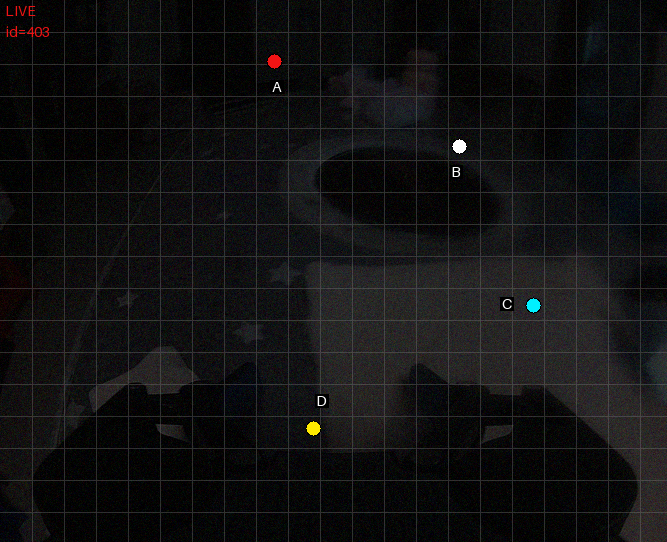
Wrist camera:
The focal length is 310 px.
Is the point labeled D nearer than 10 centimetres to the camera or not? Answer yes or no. no
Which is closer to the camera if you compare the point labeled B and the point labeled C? the point labeled C
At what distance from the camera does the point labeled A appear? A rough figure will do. 350 centimetres
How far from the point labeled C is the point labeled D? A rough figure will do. 19 centimetres
